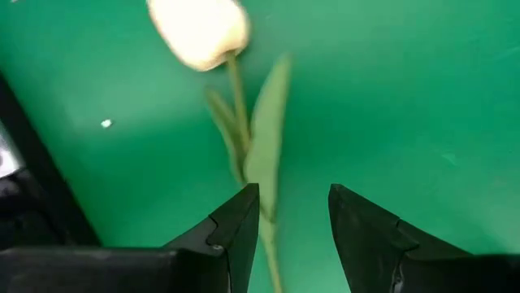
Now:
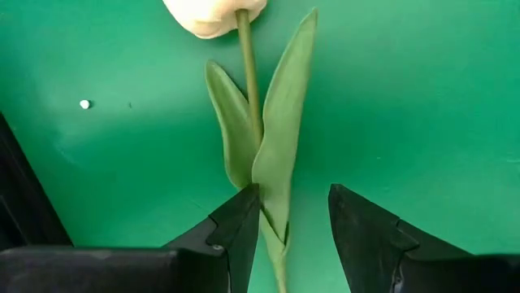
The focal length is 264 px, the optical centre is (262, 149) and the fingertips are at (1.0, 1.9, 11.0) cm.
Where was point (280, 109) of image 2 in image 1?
[263, 125]
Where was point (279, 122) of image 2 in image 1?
[263, 135]
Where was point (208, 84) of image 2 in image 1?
[206, 104]
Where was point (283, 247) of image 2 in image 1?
[272, 227]
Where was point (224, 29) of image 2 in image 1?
[217, 63]
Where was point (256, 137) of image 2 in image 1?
[246, 142]
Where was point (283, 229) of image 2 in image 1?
[270, 210]
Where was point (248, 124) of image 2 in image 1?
[240, 132]
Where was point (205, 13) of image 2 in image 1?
[201, 54]
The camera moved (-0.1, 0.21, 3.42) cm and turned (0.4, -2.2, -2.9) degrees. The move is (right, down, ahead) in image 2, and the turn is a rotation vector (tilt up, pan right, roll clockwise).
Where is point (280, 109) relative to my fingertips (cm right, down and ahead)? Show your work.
In image 1: (263, 125)
Lens distortion: small, but the shift is too small to rely on once the turn is undone
Depth by eye ≈ 11.4 cm
Right of the camera = (x - centre x) · depth / focal length = (280 - 262) · 11.4 / 264 = 0.8 cm
Down from the camera = (y - centre y) · depth / focal length = (109 - 149) · 11.4 / 264 = -1.7 cm
Offset = (right, down, depth) - fingertips = (0.8, -1.7, 11.4) - (1.0, 1.9, 11.0) = (-0.2, -3.6, 0.4) cm
If I closed now, would that point be between the fingertips? no
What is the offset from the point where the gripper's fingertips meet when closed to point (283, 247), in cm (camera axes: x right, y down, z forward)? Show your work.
In image 1: (272, 227)
Lens distortion: small
Corrected for the turn = (272, 227) rotated by (-0.4, 2.2, 2.9) degrees = (278, 230)
Parallax in y = 230 - 247 = -17 px
Pixels from centre = 230 - 149 = 81 px
Depth = (focal length · move down - pixels from centre · move ahead) / parallax = (264 · 0.21 - 81 · 3.42) / (-17) = (55.44 - 277.02) / (-17) = -221.58 / (-17) = 13.0 cm
Right of the camera = (x - centre x) · depth / focal length = (283 - 262) · 13.0 / 264 = 1.0 cm
Down from the camera = (y - centre y) · depth / focal length = (247 - 149) · 13.0 / 264 = 4.8 cm
Offset = (right, down, depth) - fingertips = (1.0, 4.8, 13.0) - (1.0, 1.9, 11.0) = (0.0, 2.9, 2.0) cm
If I closed now, would that point be between the fingertips? no
